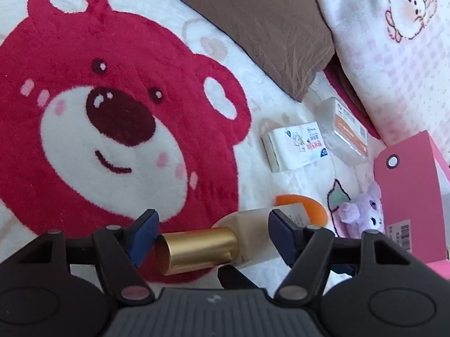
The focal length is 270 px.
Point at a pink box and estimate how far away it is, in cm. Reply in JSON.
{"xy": [419, 189], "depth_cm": 29.8}
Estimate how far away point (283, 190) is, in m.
0.26
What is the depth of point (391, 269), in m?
0.06
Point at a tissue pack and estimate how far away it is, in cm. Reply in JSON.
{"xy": [296, 144], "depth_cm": 26.4}
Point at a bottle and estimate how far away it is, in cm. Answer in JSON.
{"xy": [248, 231], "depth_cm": 14.8}
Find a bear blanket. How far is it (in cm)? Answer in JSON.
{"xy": [102, 110], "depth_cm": 17.8}
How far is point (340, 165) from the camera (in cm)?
33.2
